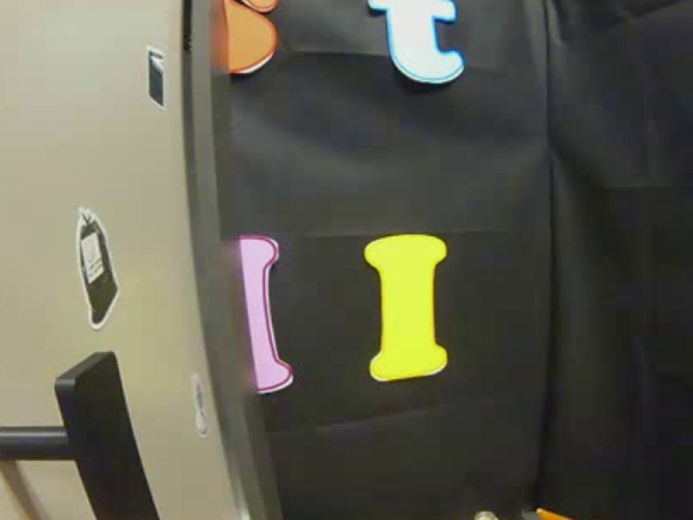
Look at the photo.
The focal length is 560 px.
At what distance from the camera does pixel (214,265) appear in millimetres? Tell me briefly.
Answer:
Pixel (214,265) sits about 408 mm away.
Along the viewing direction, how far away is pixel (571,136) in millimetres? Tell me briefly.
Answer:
956 mm from the camera.
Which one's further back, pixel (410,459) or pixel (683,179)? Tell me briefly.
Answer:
I'd go with pixel (410,459).
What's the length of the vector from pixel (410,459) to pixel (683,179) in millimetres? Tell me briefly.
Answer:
That's roughly 753 mm.
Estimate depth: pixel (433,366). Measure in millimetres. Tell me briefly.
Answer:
About 988 mm from the camera.
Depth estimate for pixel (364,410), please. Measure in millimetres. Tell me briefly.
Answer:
That's 973 mm.
